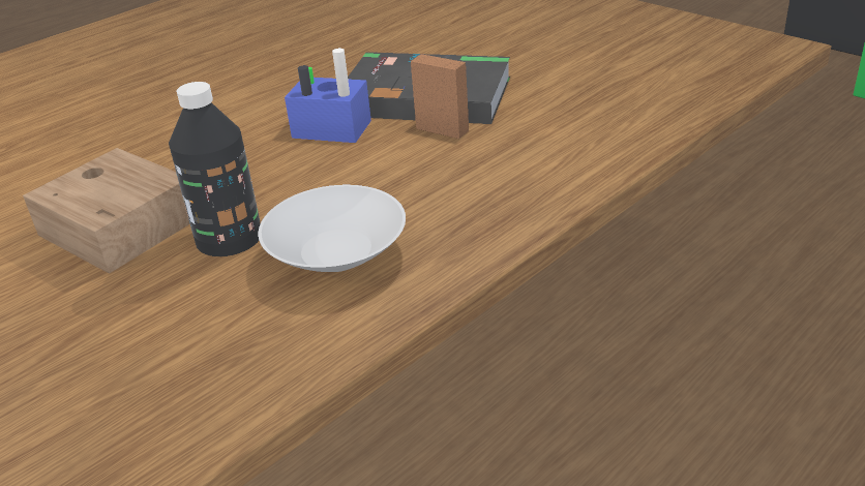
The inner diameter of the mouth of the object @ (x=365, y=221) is 13.4 centimetres.
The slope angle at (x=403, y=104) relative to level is 89°.
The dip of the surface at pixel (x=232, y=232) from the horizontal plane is 90°.
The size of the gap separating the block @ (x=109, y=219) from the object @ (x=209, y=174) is 2.1 centimetres.
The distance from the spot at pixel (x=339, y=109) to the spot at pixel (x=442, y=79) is 12.5 centimetres.
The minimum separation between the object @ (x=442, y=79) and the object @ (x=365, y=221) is 18.1 centimetres.
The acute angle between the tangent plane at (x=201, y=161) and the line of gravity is 0°.
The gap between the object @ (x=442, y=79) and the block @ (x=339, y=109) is 6.2 centimetres.
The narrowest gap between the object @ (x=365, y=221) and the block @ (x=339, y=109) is 15.5 centimetres.
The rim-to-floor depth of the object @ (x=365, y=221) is 3.0 centimetres.
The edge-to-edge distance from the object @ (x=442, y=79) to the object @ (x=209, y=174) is 24.9 centimetres.
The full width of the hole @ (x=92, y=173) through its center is 2.3 centimetres.
